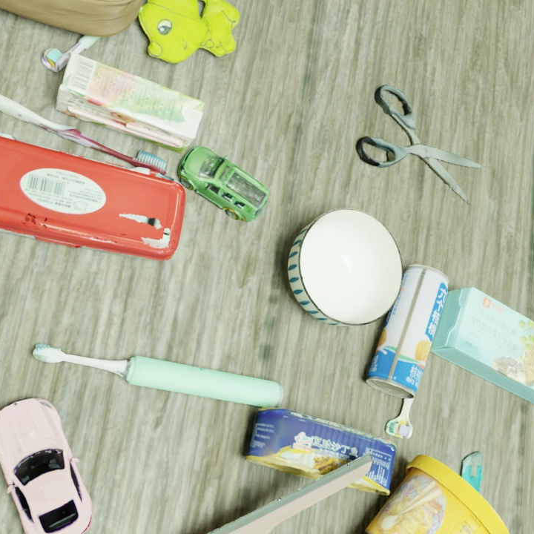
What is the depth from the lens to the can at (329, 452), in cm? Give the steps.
Edge pixels: (251, 431), (393, 470)
Physical span across the view ≈ 13.9 cm
Span in the image = √((393 − 251)² + (470 − 431)²) = 147 px
Focal length ≈ 680 px
Distance = focal length × physical span ÷ span in the image = 680 × 13.9 ÷ 147 = 64.3 cm
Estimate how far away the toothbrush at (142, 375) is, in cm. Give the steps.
Edge pixels: (32, 353), (283, 395)
Physical span across the view ≈ 22.7 cm
Span in the image = √((283 − 32)² + (395 − 353)²) = 254 px
Distance = focal length × physical span ÷ span in the image = 680 × 22.7 ÷ 254 = 60.8 cm
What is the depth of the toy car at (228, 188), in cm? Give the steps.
Edge pixels: (182, 157), (262, 210)
Physical span across the view ≈ 9.3 cm
Span in the image = √((262 − 182)² + (210 − 157)²) = 96 px
Distance = focal length × physical span ÷ span in the image = 680 × 9.3 ÷ 96 = 65.9 cm
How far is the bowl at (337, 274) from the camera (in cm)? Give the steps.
Edge pixels: (344, 209), (344, 326)
Physical span across the view ≈ 11.7 cm
Span in the image = 326 − 209 = 117 px
Distance = focal length × physical span ÷ span in the image = 680 × 11.7 ÷ 117 = 68.0 cm
